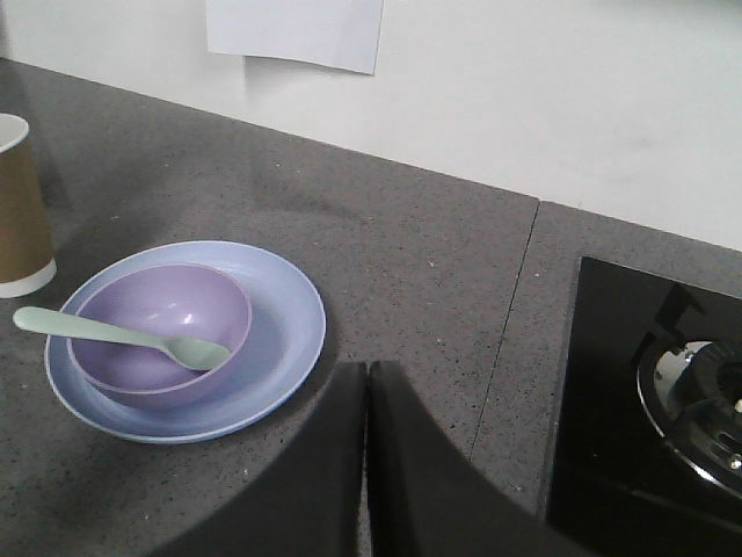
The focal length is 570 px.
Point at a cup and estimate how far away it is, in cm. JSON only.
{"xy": [27, 250], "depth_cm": 47.7}
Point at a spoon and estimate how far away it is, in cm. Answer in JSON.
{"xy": [199, 354], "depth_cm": 45.8}
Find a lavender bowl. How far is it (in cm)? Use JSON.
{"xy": [176, 298], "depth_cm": 48.9}
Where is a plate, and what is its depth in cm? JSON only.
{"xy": [279, 356], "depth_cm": 48.2}
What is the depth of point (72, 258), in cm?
56.1
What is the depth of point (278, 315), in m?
0.516
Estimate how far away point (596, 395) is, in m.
0.473
